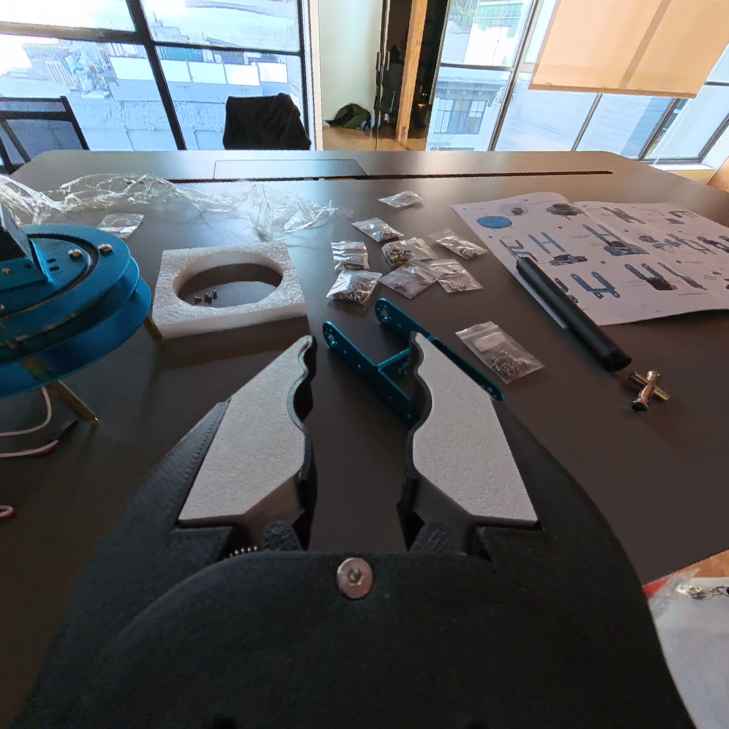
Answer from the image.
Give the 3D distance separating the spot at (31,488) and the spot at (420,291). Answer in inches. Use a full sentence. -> Between the spot at (31,488) and the spot at (420,291), the distance is 11.9 in.
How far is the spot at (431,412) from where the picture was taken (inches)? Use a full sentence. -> The distance between the lens and the spot at (431,412) is 3.5 in.
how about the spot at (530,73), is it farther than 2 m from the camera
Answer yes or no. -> Yes
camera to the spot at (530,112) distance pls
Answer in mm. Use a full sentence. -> Measured from the camera, the spot at (530,112) is 3450 mm away.
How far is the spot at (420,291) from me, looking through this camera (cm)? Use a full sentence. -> The spot at (420,291) appears at a camera distance of 30.2 cm.
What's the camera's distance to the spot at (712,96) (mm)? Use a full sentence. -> The camera sees the spot at (712,96) at a depth of 3897 mm.
